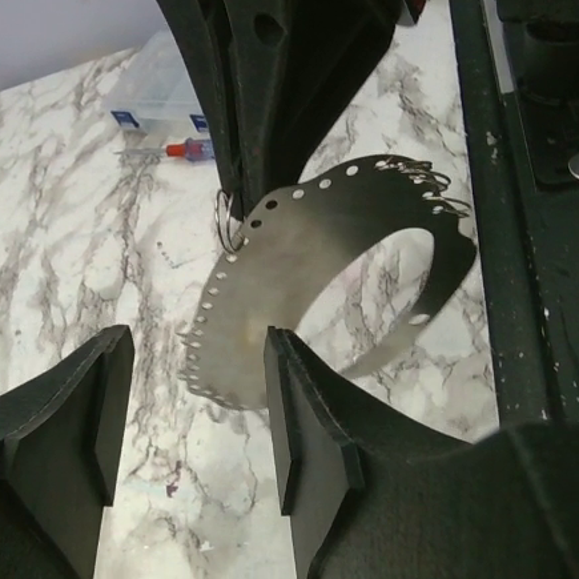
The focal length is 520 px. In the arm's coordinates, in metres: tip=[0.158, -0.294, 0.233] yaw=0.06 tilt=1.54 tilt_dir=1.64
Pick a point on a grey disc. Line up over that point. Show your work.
Grey disc: pixel (304, 234)
Spot straight below the gripper: (364, 513)
Error right in the image ≈ 0.029 m, after correcting for the viewing angle (in raw pixels, the point is left of the landing spot)
Error up in the image ≈ 0.047 m
Image right, in the arm's axes = (cos(yaw), sin(yaw)) = (cos(0.06), sin(0.06)) = (0.998, 0.060)
Image up, in the arm's axes = (-sin(yaw), cos(yaw)) = (-0.060, 0.998)
Move = error right × image right + error up × image up = 0.029 × (0.998, 0.060) + 0.047 × (-0.060, 0.998) = (0.026, 0.049) m
Goal = tip + move = (0.158, -0.294) + (0.026, 0.049) = (0.184, -0.245) m
Length of the move = √(0.026² + 0.049²) = 0.055 m
Lined up before the move (within 0.02 m)? 0.055 ≥ 0.02, so no
